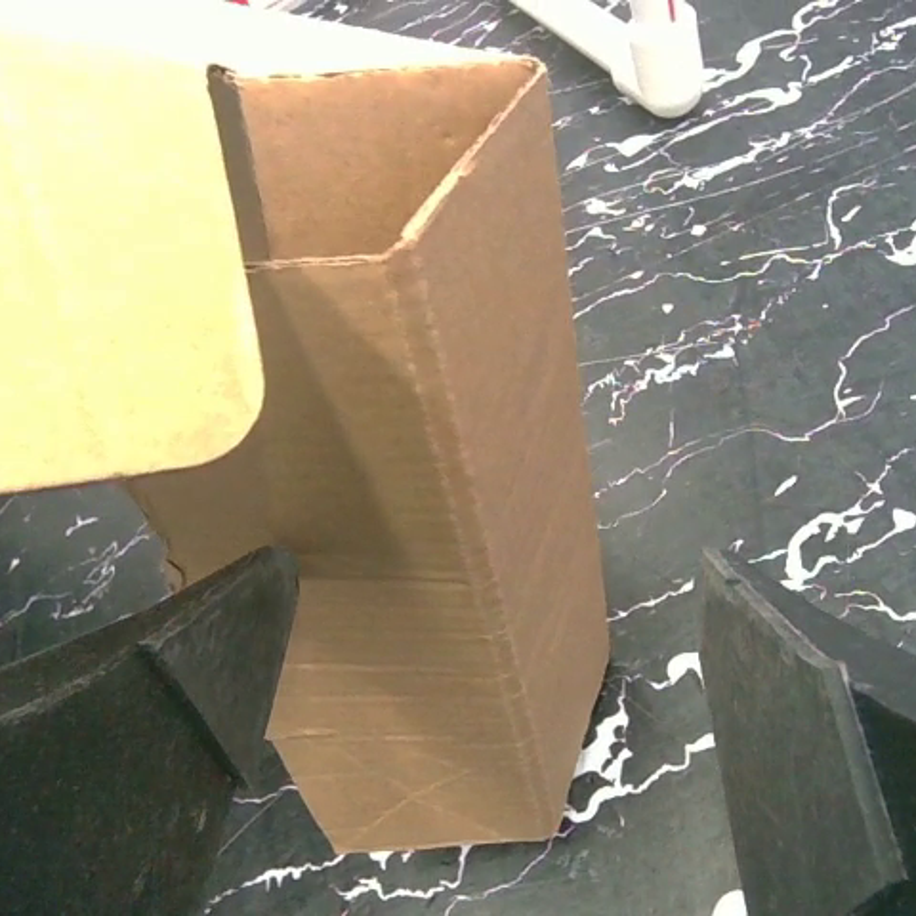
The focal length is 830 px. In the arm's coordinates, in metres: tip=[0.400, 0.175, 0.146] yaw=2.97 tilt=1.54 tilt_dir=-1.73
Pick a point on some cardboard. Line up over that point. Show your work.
Cardboard: pixel (409, 472)
Going straight down, the gripper lands at: (515, 609)
Gap right in the image ~ -0.008 m
Gap up in the image ~ 0.009 m
Image right, in the arm's axes = (cos(yaw), sin(yaw)) = (cos(2.97), sin(2.97)) = (-0.985, 0.171)
Image up, in the arm's axes = (-sin(yaw), cos(yaw)) = (-0.171, -0.985)
Move = gap right * image right + gap up * image up = -0.008 * (-0.985, 0.171) + 0.009 * (-0.171, -0.985) = (0.006, -0.010) m
Target = tip + move = (0.400, 0.175) + (0.006, -0.010) = (0.406, 0.165) m
Length of the move = sqrt(0.006**2 + (-0.010)**2) = 0.012 m
Lined up before moving (within 0.02 m)? 0.012 < 0.02, so yes
